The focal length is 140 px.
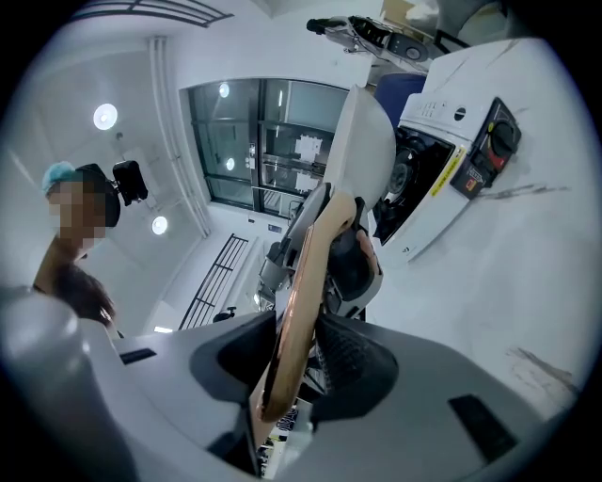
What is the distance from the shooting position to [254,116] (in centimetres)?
226.3

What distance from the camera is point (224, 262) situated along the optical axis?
14.775ft

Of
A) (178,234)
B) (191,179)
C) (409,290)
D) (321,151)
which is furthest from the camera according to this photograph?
(178,234)

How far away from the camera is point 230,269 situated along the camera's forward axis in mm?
4400

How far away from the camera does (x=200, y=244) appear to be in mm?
4778

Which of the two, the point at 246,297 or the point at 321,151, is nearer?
the point at 321,151

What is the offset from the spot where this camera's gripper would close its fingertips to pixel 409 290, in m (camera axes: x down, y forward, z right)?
(0.044, 0.131, 0.234)

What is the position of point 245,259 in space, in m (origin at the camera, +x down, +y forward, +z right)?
(0.545, 4.518, -1.747)

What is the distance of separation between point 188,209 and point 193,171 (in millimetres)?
1530

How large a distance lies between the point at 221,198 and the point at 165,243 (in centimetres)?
244.5

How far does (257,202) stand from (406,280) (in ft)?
14.339

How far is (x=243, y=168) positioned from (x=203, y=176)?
1.482m

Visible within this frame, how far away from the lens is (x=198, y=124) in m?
2.531

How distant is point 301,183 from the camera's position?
3393 mm

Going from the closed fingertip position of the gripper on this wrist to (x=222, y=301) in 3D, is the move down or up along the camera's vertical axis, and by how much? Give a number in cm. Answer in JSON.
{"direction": "down", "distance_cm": 167.5}

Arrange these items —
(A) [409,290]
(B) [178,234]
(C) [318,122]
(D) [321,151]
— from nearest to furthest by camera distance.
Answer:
(A) [409,290], (C) [318,122], (D) [321,151], (B) [178,234]

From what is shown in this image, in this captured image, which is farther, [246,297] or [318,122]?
[246,297]

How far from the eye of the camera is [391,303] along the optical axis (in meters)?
0.279

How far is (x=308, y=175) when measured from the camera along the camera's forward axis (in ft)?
10.448

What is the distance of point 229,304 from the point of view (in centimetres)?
371.3

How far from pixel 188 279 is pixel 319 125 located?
561.2 cm

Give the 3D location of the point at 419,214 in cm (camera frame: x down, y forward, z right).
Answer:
(-4.4, 17.8, 18.7)

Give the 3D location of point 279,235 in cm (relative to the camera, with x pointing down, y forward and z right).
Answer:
(-23.2, 465.7, -59.9)

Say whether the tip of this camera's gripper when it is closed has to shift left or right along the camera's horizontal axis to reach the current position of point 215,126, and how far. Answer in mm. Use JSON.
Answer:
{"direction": "left", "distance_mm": 1971}

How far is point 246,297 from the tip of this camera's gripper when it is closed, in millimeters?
4749

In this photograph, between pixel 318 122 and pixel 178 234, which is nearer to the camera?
pixel 318 122

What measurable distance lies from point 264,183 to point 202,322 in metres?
4.438
